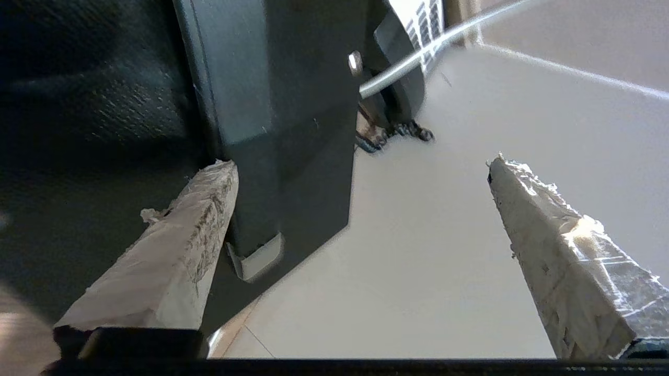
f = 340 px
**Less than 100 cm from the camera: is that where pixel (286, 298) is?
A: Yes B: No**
A

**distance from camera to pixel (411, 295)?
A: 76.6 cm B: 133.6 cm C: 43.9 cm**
C

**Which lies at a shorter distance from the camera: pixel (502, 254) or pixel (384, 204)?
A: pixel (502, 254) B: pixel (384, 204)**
A

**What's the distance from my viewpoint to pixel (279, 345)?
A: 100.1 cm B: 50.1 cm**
B

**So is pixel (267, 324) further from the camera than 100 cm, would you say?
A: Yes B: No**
B

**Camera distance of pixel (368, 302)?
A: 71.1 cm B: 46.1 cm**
B

